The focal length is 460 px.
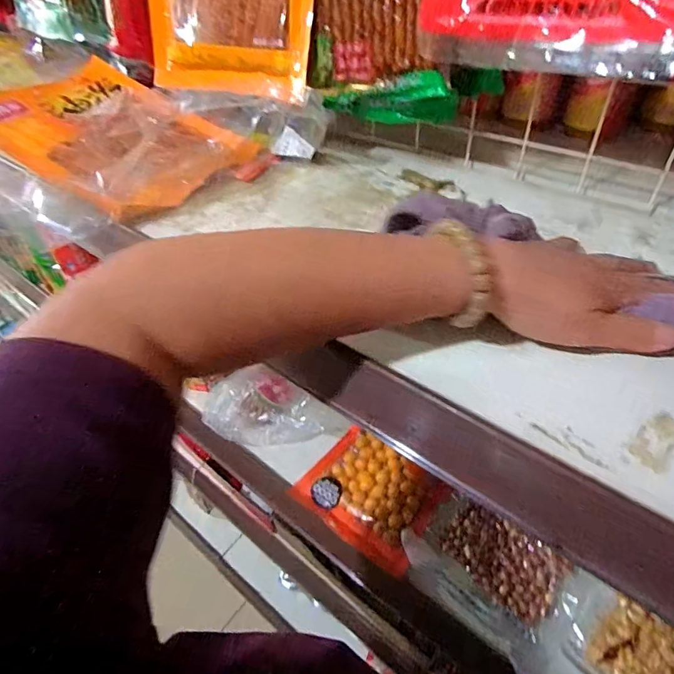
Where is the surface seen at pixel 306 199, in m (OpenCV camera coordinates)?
(-0.031, -0.141, 0.465)

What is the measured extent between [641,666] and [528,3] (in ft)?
1.93

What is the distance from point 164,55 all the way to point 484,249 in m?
0.44

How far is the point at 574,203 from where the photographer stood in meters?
0.43

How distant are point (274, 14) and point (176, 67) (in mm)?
142

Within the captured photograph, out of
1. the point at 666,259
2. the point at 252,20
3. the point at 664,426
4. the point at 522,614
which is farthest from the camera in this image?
the point at 522,614

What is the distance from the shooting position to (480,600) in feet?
1.60

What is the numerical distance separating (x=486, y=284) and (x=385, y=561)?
402 millimetres

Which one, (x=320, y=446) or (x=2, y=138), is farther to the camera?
(x=320, y=446)

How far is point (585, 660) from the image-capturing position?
45.1 cm

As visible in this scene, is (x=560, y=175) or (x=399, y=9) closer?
(x=399, y=9)

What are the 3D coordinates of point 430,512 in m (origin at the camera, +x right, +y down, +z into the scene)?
(0.114, 0.213, 0.553)

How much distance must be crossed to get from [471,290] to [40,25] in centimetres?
76.2

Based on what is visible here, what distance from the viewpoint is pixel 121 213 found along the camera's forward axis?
1.410ft

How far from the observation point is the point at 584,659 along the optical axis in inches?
17.79

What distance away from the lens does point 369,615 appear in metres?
0.80

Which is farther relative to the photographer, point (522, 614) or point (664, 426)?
point (522, 614)

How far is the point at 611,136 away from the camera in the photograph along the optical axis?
49.2 centimetres

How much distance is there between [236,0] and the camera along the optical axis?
43.0 centimetres

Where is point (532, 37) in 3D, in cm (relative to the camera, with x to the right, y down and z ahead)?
(13.9, -21.4, 32.5)

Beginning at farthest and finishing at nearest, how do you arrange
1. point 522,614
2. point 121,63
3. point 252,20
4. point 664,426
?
point 121,63 > point 522,614 > point 252,20 > point 664,426

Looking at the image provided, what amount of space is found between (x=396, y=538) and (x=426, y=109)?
0.47m

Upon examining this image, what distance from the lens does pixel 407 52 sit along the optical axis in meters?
0.40
